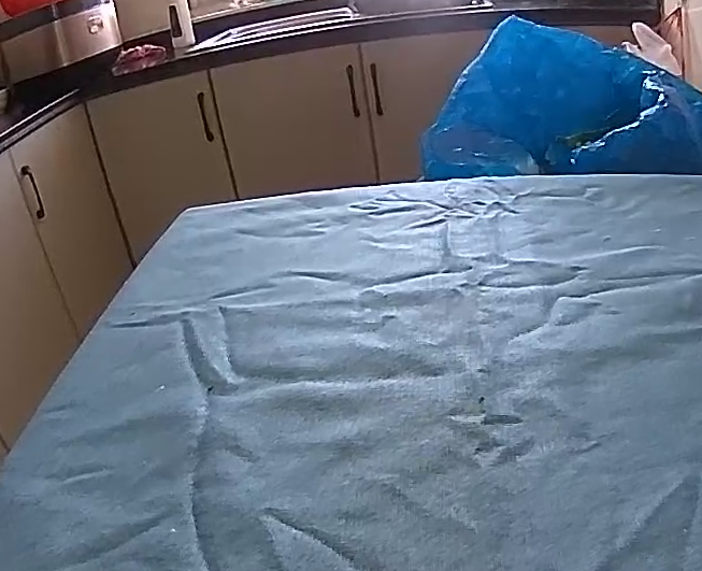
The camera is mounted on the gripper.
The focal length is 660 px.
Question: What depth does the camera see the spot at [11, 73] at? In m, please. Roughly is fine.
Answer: approx. 1.55 metres

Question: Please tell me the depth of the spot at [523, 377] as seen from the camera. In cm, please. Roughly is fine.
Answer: approx. 38 centimetres

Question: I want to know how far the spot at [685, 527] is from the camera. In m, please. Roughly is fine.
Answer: approx. 0.26 metres

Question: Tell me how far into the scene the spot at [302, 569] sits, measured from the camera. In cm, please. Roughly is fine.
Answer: approx. 28 centimetres

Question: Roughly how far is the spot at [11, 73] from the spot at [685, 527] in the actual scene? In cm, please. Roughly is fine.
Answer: approx. 182 centimetres

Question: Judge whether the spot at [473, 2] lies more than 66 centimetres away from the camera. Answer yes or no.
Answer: yes

